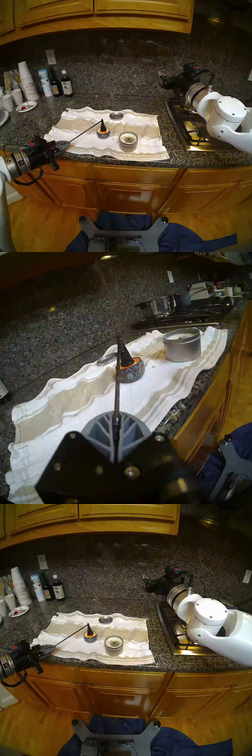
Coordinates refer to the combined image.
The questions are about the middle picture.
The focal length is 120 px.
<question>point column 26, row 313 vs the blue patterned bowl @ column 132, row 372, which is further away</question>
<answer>point column 26, row 313</answer>
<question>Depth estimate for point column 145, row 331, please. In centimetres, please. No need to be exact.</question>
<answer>approximately 66 centimetres</answer>
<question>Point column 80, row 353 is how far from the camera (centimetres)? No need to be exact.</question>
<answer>approximately 68 centimetres</answer>
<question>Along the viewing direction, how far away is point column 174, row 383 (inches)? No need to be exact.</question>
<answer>approximately 9 inches</answer>
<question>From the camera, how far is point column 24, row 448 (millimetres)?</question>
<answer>approximately 164 millimetres</answer>
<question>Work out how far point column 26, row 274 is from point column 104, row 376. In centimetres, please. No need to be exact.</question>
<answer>approximately 61 centimetres</answer>
